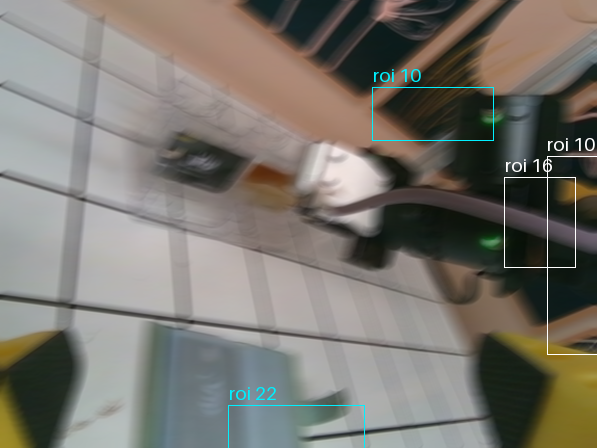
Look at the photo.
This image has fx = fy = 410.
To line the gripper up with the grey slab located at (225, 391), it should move 38 millimetres left and 212 millimetres down.
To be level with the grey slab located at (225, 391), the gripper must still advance 158 millimetres.
